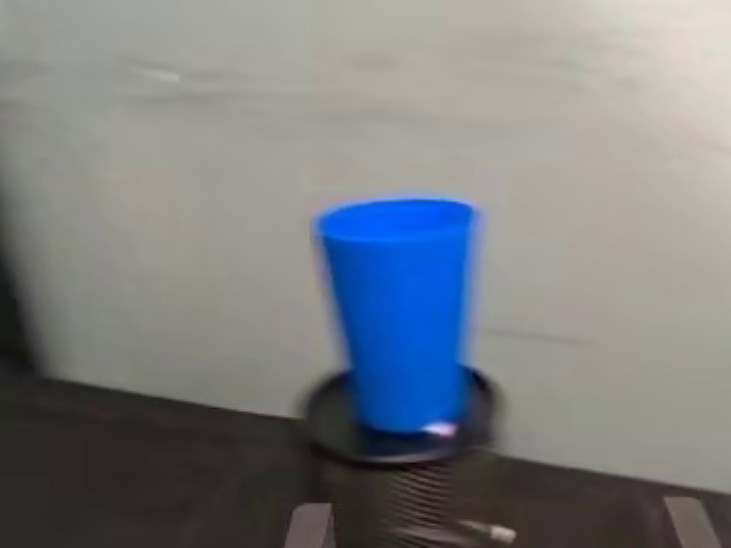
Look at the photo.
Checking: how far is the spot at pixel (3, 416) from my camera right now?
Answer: 55 cm.
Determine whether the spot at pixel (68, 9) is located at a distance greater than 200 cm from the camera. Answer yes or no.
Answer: No.
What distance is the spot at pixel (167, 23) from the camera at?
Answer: 79 cm.
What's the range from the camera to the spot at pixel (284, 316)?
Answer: 85 cm.
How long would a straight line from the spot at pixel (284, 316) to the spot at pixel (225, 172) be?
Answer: 16 cm.
